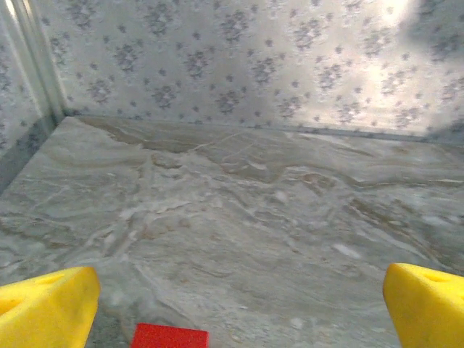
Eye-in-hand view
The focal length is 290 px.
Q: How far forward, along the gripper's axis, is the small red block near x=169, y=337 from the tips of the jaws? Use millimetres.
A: ~80 mm
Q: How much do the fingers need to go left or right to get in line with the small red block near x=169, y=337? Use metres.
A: Left 0.056 m
